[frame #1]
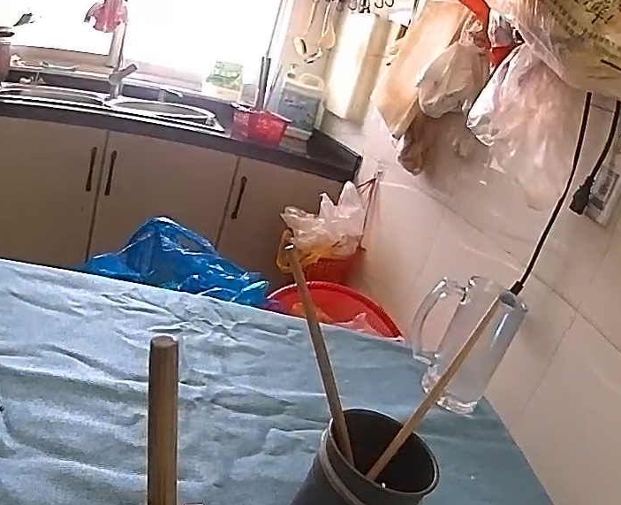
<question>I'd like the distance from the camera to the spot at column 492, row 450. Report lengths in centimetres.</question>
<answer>59.1</answer>
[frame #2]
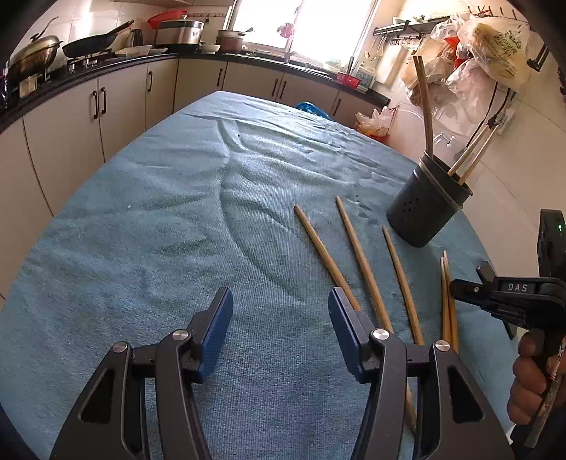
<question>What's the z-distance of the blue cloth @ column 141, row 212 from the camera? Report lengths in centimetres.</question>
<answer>15.2</answer>
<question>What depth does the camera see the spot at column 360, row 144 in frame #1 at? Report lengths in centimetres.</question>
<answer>163.7</answer>
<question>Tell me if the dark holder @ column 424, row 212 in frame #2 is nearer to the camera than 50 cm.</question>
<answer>Yes</answer>
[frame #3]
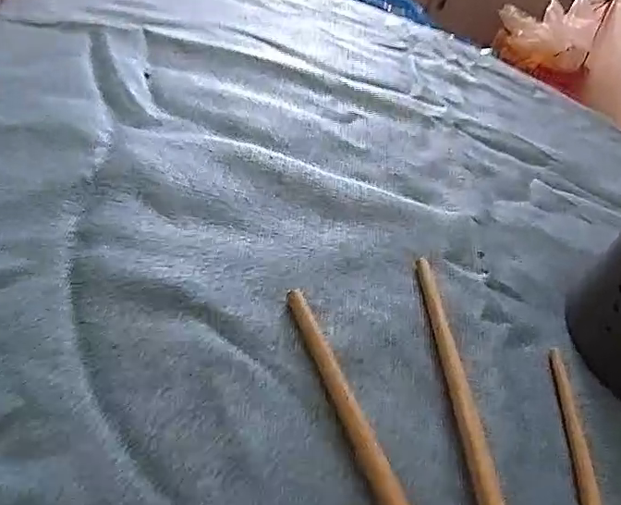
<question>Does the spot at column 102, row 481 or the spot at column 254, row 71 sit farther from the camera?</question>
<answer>spot at column 254, row 71</answer>
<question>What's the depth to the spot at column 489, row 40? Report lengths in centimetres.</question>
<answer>136.6</answer>
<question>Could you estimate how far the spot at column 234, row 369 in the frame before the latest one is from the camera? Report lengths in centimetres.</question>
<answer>10.4</answer>
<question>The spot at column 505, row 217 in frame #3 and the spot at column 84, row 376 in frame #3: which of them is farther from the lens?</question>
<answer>spot at column 505, row 217 in frame #3</answer>
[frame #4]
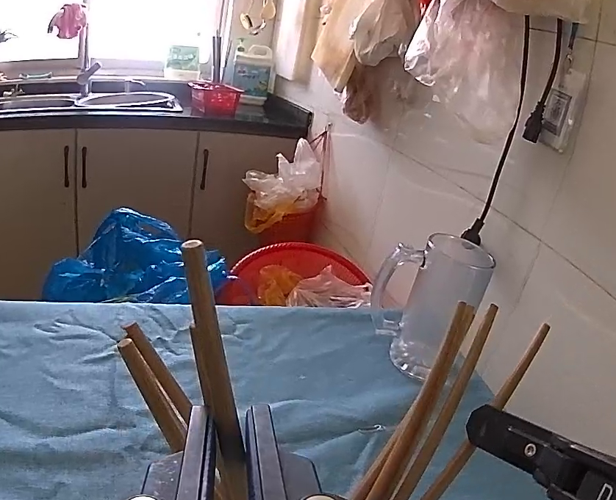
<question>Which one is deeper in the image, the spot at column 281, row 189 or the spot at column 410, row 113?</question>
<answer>spot at column 281, row 189</answer>
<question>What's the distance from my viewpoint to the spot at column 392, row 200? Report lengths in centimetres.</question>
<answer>97.5</answer>
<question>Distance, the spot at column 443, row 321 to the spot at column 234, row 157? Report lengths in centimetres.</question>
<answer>104.7</answer>
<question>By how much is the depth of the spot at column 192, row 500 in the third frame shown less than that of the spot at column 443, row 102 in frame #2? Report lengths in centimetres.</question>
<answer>50.1</answer>
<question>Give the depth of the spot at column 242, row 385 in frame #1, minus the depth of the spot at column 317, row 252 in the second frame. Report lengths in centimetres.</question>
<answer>33.5</answer>
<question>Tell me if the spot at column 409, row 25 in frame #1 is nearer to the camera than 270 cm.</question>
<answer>Yes</answer>
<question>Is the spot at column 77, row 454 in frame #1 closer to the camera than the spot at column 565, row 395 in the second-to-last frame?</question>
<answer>No</answer>
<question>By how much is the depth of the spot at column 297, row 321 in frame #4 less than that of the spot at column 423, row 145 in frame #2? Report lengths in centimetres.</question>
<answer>24.8</answer>
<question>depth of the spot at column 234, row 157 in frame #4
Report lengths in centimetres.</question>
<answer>138.2</answer>
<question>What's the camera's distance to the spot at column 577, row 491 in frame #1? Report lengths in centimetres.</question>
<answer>64.5</answer>
